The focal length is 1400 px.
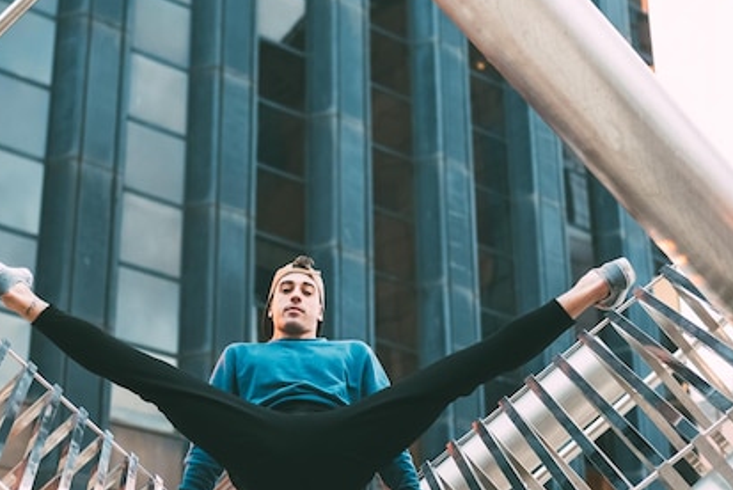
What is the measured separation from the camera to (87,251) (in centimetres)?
2106

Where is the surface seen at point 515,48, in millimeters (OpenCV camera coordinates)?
(452, -595, 4311)

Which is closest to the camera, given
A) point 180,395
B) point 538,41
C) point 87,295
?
point 538,41

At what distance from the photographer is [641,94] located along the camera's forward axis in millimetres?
4399

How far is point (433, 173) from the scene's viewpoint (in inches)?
1074

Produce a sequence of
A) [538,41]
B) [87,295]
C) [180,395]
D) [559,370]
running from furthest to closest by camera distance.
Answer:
[87,295], [559,370], [180,395], [538,41]

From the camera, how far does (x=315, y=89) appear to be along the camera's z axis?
85.8ft

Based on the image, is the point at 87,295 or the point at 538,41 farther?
the point at 87,295

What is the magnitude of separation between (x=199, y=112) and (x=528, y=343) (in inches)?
748

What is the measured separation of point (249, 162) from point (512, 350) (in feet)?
61.3

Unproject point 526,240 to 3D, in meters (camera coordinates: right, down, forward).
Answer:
(3.25, -0.09, 28.78)

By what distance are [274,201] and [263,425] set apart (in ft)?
64.0

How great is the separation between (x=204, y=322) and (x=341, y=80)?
646cm

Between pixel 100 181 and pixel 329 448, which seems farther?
pixel 100 181

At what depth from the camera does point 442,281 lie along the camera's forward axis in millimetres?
26023

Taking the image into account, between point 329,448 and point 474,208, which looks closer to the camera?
point 329,448

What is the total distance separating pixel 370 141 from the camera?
2651 centimetres

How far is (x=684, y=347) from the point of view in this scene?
22.7 feet

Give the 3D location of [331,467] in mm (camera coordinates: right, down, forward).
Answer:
(-142, 893, 5592)

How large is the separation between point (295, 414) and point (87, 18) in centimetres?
1808

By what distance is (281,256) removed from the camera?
2454 cm

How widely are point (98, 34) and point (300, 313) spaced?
55.3ft

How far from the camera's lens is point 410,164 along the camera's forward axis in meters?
27.8
